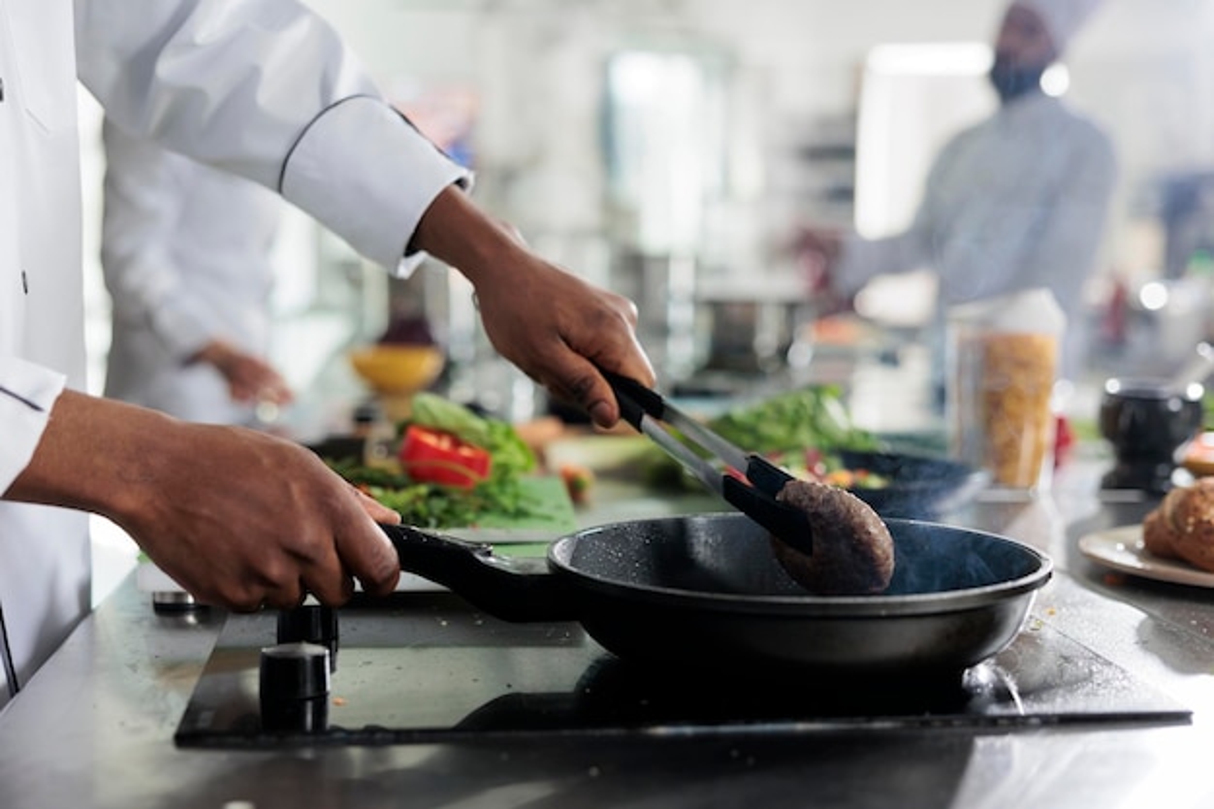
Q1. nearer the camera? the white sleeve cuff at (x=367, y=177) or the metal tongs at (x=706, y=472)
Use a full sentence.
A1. The white sleeve cuff at (x=367, y=177) and the metal tongs at (x=706, y=472) differ in depth, and the closer of them is the metal tongs.

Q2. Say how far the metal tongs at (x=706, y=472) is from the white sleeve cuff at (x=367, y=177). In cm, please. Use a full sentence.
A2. As the crow flies, the metal tongs at (x=706, y=472) to the white sleeve cuff at (x=367, y=177) is 33.0 cm.

